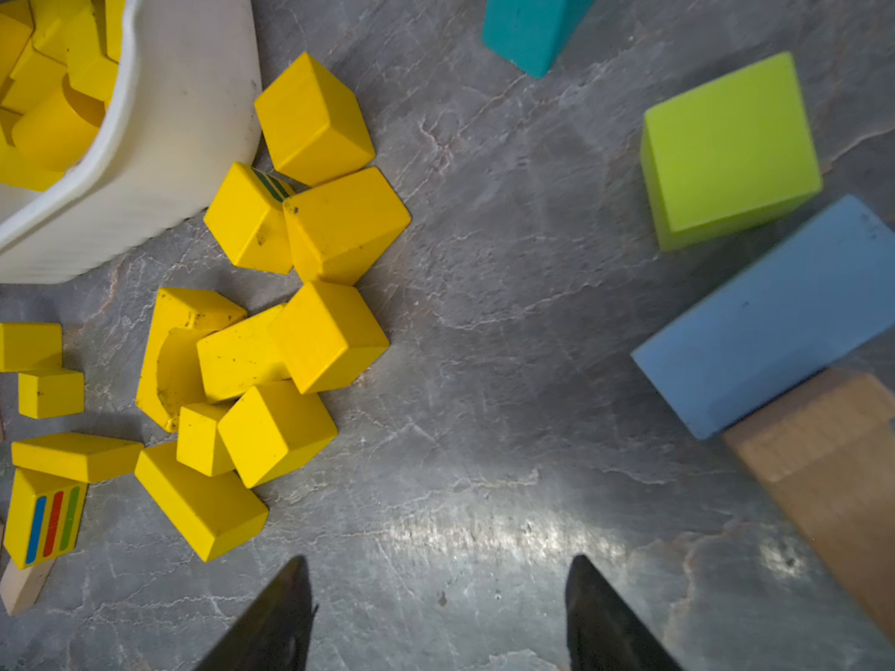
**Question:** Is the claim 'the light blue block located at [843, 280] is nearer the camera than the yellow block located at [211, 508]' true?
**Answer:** Yes

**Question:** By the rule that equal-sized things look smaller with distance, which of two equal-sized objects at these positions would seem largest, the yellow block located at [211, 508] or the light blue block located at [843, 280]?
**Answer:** The light blue block

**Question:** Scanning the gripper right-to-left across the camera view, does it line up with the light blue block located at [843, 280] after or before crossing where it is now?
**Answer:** Before

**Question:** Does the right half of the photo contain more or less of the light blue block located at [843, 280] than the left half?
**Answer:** More

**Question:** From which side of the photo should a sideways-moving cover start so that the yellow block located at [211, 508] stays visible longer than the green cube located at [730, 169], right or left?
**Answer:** Right

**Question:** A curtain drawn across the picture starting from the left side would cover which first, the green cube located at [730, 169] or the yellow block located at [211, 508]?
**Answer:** The yellow block

